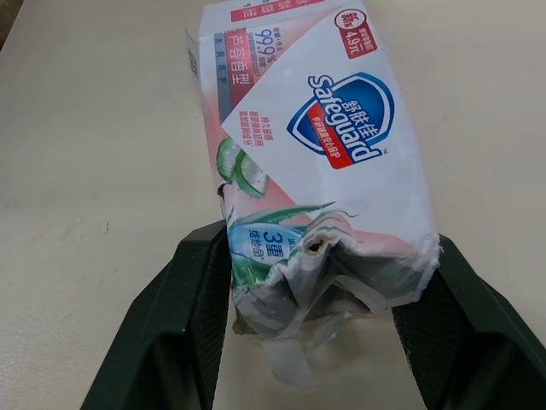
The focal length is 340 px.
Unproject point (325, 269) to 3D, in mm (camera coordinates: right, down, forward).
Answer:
(10, 13, 69)

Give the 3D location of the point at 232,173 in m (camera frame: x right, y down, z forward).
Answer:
(-0.011, -0.008, 0.084)

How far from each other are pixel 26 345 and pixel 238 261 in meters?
0.082

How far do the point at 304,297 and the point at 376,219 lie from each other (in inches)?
0.89

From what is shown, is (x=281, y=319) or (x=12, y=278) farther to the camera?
(x=12, y=278)

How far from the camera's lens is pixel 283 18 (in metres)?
0.115

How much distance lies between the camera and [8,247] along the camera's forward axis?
117mm

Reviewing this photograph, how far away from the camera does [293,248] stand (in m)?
0.069

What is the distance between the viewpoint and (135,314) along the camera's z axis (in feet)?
0.205

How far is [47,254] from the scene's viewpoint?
0.376 feet

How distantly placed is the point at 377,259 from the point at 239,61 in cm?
7.8

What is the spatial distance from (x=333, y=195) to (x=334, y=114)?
0.081 ft

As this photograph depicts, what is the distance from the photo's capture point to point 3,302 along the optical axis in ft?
0.353

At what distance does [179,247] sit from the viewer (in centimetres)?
7.7

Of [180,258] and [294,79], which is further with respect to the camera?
[294,79]

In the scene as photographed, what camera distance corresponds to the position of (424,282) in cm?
6.7

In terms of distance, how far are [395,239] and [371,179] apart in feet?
0.055

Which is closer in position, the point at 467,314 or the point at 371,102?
the point at 467,314

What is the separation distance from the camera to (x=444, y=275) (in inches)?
2.61

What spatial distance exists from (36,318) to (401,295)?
0.109 metres

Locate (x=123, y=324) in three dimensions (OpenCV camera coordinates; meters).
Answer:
(-0.028, 0.022, 0.062)
